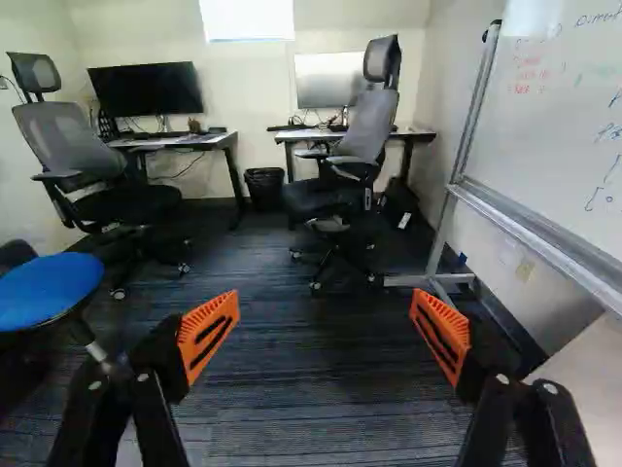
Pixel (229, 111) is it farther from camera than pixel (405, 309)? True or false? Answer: True
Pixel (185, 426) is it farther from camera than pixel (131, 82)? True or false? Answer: False
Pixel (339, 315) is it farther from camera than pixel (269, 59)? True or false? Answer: False
